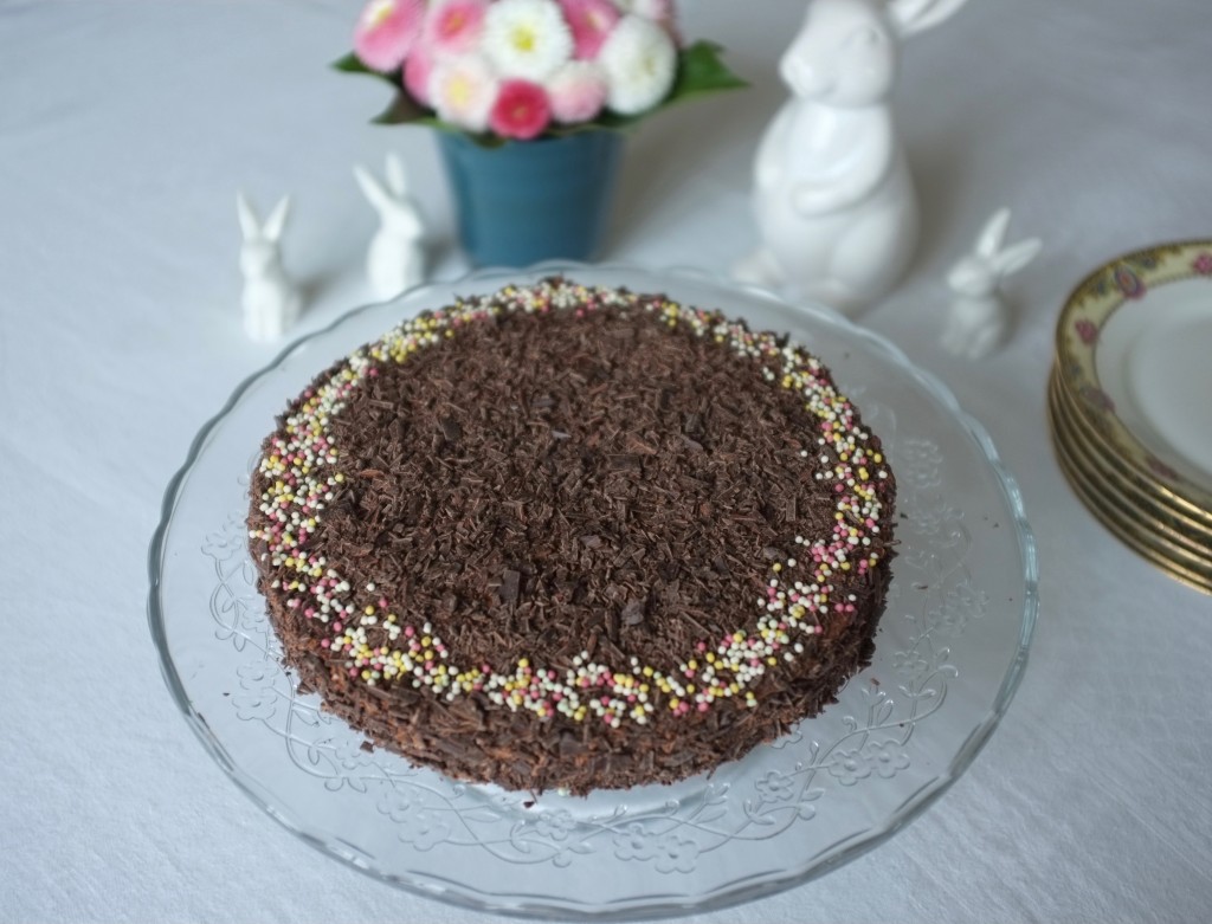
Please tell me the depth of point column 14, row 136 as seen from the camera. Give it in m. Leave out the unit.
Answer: 0.882
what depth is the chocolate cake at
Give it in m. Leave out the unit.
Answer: 0.618
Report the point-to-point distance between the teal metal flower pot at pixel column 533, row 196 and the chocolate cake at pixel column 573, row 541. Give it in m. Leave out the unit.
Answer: 0.222
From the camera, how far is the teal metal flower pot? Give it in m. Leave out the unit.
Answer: 0.777
